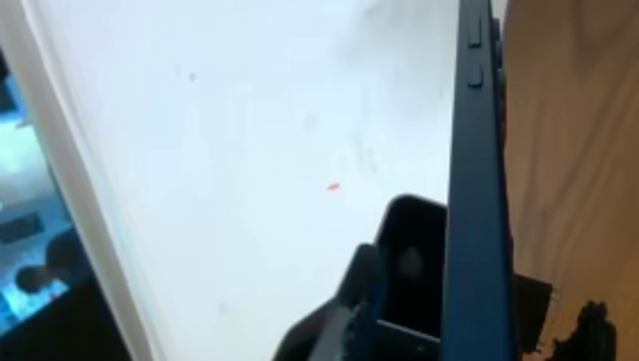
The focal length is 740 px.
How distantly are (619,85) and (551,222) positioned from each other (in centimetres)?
18.1

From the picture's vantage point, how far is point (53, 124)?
20.98 inches

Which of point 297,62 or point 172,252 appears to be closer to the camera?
point 297,62

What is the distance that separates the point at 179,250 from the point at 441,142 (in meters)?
0.259

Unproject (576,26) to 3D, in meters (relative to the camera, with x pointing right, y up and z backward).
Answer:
(0.199, 0.120, -0.560)

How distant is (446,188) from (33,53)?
1.342 ft

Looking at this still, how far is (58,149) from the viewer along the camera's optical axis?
0.546 m

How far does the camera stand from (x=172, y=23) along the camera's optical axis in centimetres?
51.3

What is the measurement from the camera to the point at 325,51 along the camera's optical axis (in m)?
0.580

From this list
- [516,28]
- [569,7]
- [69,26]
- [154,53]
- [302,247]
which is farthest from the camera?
[302,247]

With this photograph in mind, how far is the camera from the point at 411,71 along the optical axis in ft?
2.068

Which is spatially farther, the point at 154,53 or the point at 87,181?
the point at 87,181

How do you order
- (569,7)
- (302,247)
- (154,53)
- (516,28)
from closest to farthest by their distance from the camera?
1. (154,53)
2. (569,7)
3. (516,28)
4. (302,247)

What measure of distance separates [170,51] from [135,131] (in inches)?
2.64

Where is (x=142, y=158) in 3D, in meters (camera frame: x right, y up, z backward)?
(-0.124, 0.014, -0.575)

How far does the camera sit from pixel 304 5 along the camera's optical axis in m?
0.544

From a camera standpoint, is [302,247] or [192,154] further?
[302,247]

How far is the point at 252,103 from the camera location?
58.3cm

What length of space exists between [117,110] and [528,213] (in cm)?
38.6

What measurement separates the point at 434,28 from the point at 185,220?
0.838 feet

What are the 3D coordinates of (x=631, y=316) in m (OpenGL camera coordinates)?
(0.274, -0.119, -0.610)

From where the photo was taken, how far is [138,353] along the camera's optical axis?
715 millimetres

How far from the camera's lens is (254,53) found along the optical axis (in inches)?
21.80
